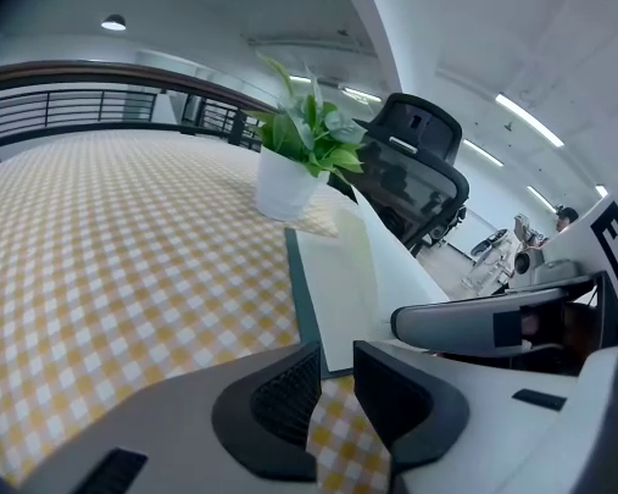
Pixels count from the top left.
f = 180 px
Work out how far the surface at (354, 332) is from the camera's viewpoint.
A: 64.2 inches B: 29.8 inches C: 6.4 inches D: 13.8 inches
C
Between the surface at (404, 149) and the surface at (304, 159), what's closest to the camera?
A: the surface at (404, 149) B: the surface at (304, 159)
B
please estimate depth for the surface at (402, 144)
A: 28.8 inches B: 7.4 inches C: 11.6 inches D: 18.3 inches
D
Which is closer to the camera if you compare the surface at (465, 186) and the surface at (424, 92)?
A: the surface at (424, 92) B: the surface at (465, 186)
B
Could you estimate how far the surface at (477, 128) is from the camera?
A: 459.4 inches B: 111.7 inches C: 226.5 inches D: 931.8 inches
B
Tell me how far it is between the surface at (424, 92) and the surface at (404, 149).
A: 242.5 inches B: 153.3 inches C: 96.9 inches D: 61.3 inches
B
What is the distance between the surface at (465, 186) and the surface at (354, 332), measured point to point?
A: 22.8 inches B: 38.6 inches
A
